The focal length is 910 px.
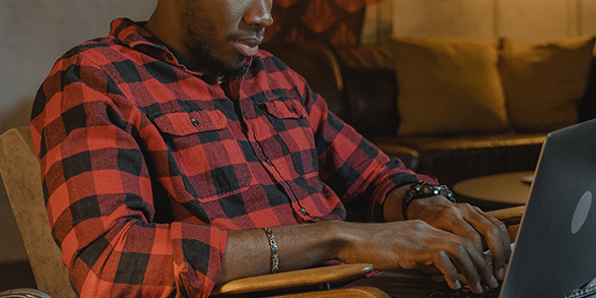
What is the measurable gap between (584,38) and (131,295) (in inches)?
150

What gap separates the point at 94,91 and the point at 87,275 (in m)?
0.30

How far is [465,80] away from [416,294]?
10.5 feet

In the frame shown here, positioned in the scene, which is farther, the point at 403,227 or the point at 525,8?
the point at 525,8

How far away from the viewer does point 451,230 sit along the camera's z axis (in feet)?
4.92

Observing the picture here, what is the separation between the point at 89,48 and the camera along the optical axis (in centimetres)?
149

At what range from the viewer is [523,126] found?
15.0 feet

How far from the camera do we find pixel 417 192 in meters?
1.75

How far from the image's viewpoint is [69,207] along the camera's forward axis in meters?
1.31

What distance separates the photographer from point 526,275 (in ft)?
3.78

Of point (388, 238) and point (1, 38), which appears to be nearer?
point (388, 238)

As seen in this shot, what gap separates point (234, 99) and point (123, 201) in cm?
41

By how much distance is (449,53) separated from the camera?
454cm

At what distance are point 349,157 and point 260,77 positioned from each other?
0.88 ft

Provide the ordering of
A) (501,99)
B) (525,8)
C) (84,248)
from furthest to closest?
(525,8) > (501,99) > (84,248)

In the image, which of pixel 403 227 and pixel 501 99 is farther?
pixel 501 99

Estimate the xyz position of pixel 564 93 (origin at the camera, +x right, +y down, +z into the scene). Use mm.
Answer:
(1299, -273, 4501)

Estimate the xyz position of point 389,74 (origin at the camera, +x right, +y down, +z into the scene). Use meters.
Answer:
(0.46, -0.37, 4.58)

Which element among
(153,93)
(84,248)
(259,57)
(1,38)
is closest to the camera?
(84,248)

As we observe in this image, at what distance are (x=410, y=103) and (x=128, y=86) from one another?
122 inches

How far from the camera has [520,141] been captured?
4210 millimetres

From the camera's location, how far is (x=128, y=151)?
4.47 feet

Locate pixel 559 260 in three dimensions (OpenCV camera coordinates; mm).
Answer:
(356, 152, 1254)
